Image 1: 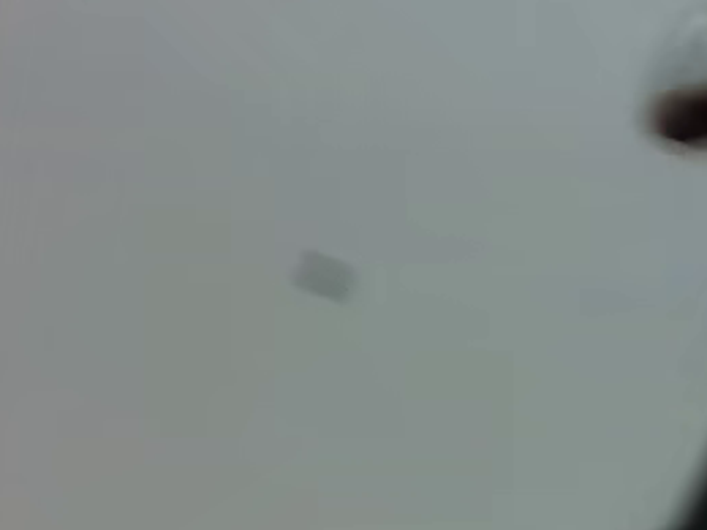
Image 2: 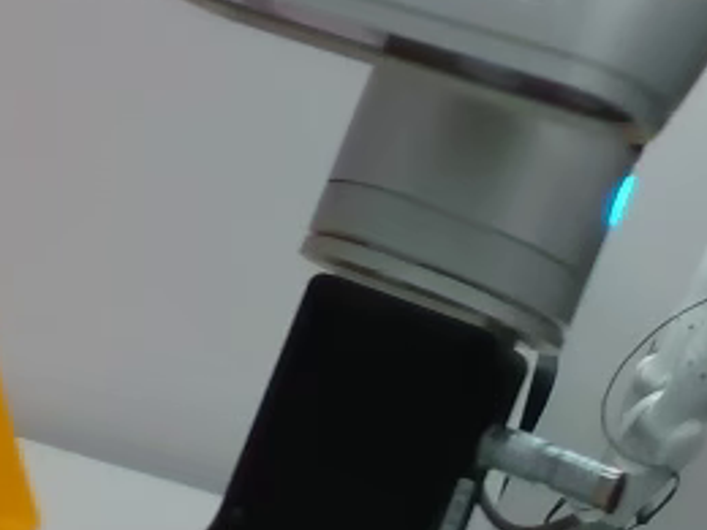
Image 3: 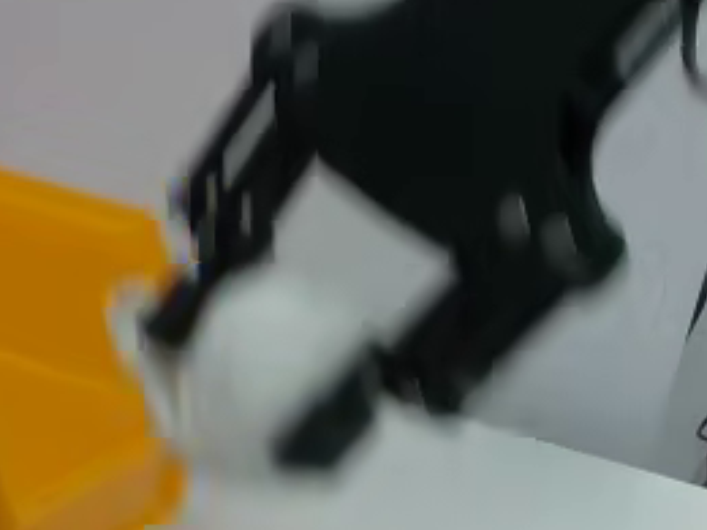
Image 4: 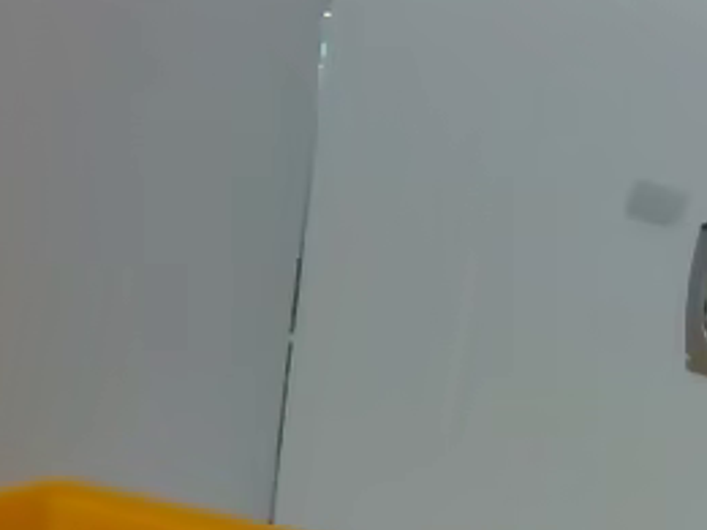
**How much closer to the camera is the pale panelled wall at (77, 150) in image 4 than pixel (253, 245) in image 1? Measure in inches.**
5.5 inches

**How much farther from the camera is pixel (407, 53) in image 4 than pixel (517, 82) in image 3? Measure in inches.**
24.1 inches

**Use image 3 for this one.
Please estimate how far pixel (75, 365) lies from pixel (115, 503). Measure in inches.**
3.0 inches

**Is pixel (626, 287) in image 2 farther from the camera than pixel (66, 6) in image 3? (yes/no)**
yes

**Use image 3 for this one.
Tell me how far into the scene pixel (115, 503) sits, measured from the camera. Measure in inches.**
19.2 inches

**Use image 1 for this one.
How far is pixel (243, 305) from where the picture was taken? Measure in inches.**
33.8 inches

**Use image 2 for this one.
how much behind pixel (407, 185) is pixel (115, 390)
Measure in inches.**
22.5 inches

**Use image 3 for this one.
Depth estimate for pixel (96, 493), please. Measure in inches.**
18.4 inches

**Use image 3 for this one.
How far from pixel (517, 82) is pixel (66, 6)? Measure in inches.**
23.2 inches

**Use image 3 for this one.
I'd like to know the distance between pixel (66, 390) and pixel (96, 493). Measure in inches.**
3.3 inches

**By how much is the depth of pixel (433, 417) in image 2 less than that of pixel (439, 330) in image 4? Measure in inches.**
24.4 inches

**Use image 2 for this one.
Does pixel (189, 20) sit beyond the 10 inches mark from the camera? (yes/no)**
yes

